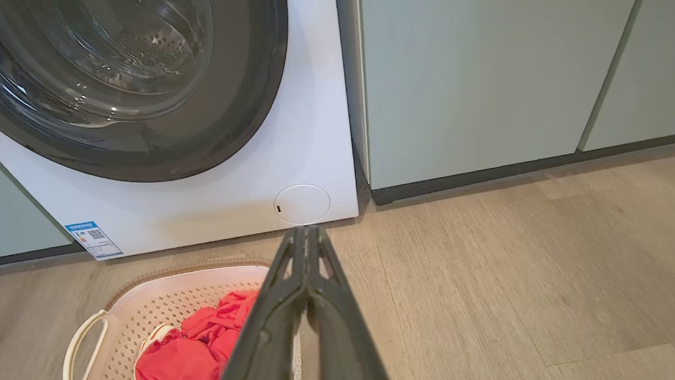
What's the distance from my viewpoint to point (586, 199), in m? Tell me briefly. The distance from the camera to point (586, 199) is 0.714 m.
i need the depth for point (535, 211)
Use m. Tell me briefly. The distance from the camera to point (535, 211) is 0.706 m.
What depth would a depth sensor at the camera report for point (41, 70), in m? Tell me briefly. The distance between the lens and point (41, 70) is 0.426 m.
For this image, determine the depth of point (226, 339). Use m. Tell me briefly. From where the picture was taken, point (226, 339) is about 0.480 m away.
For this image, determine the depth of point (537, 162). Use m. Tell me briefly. Seen from the camera, point (537, 162) lies at a depth of 0.709 m.
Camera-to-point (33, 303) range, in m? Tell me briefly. In this image, the depth of point (33, 303) is roughly 0.666 m.
